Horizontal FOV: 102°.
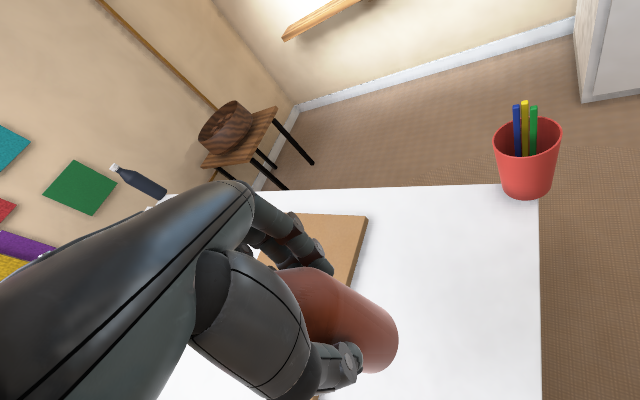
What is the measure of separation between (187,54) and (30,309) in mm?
2231

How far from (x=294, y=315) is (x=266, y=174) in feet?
5.385

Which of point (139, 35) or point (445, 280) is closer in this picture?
point (445, 280)

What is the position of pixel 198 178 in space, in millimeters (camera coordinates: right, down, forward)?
(-882, -156, 1875)

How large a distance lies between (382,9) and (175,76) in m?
1.425

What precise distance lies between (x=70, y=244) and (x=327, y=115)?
2.416 metres

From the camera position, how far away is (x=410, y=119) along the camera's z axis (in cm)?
173.7

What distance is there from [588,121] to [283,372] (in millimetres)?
1624

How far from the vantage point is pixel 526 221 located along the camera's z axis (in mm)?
376

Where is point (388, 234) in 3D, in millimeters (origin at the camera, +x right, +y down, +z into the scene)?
(129, 65, 487)

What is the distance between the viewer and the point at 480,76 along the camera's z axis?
5.256 ft

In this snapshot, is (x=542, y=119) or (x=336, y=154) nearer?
(x=542, y=119)

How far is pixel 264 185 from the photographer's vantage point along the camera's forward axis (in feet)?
7.555

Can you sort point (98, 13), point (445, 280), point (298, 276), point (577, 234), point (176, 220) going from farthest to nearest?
point (98, 13), point (577, 234), point (445, 280), point (298, 276), point (176, 220)

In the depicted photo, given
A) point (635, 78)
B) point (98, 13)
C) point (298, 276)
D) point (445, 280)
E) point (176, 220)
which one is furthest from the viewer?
point (98, 13)

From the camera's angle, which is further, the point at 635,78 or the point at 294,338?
the point at 635,78

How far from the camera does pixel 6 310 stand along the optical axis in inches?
1.87

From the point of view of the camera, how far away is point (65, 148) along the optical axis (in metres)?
1.337

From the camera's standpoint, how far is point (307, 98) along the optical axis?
249.3 centimetres

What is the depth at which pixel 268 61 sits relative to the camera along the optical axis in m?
2.266

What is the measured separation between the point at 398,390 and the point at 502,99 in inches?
63.81

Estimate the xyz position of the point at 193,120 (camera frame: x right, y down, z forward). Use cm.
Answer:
(-90.4, -56.8, 184.7)

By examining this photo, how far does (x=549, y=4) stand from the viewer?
4.420ft
